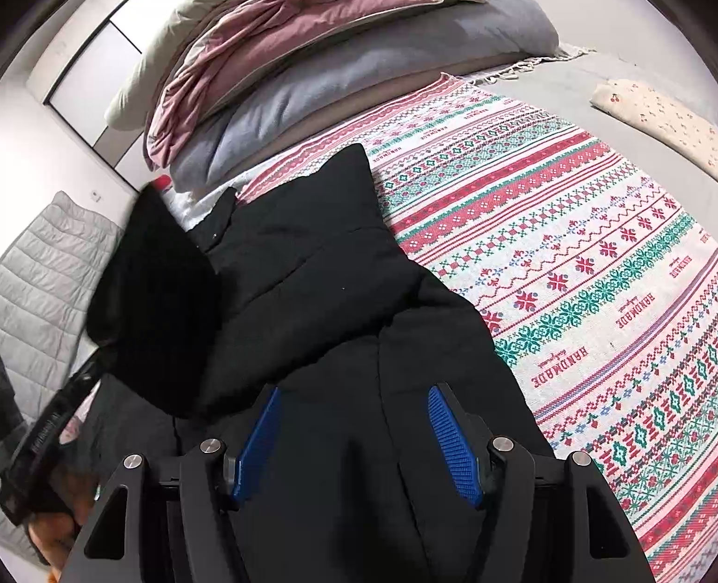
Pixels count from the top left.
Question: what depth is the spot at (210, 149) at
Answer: The spot at (210, 149) appears at a camera distance of 0.483 m.

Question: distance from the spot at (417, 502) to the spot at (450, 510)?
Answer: The distance of the spot at (417, 502) from the spot at (450, 510) is about 0.018 m.

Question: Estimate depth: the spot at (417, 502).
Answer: The distance from the camera to the spot at (417, 502) comes out to 0.117 m.

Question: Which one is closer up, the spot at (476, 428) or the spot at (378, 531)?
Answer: In the depth comparison of the spot at (476, 428) and the spot at (378, 531), the closer one is the spot at (476, 428).

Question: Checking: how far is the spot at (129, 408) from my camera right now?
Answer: The spot at (129, 408) has a depth from the camera of 0.286 m.

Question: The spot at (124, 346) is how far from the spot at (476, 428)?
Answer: The spot at (476, 428) and the spot at (124, 346) are 0.234 m apart.

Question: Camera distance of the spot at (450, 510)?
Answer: Looking through the camera, the spot at (450, 510) is about 0.109 m away.

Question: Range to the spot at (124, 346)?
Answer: As far as I can tell, the spot at (124, 346) is 0.165 m from the camera.

